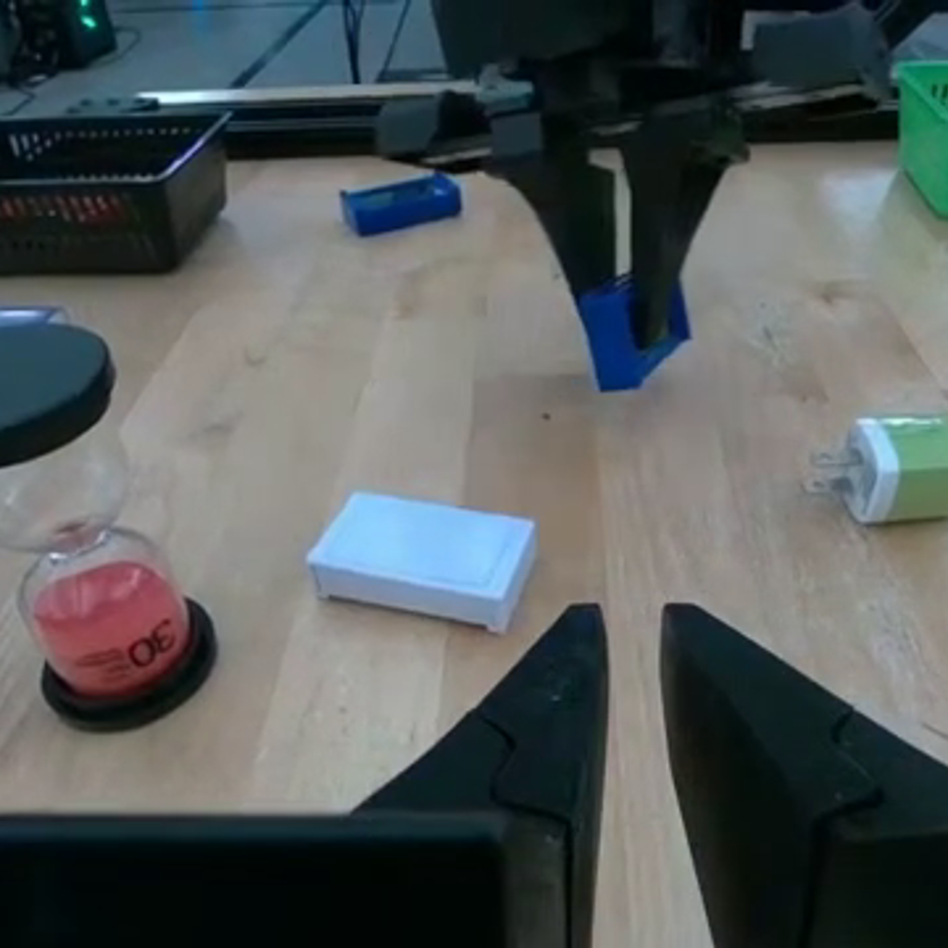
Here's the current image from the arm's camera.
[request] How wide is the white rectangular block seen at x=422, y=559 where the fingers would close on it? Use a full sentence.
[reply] The width across the white rectangular block seen at x=422, y=559 works out to 1.4 inches.
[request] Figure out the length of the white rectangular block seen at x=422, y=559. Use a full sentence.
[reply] In the real world, the longest dimension of the white rectangular block seen at x=422, y=559 is about 2.5 inches.
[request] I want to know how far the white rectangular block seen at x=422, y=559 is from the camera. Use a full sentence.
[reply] By my estimate, the white rectangular block seen at x=422, y=559 is 9.8 inches from the camera.
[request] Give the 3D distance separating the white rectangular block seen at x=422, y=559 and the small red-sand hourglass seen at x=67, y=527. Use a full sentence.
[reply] Between the white rectangular block seen at x=422, y=559 and the small red-sand hourglass seen at x=67, y=527, the distance is 3.6 inches.
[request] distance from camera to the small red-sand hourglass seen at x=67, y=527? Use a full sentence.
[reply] The distance from the camera to the small red-sand hourglass seen at x=67, y=527 is 7.8 inches.
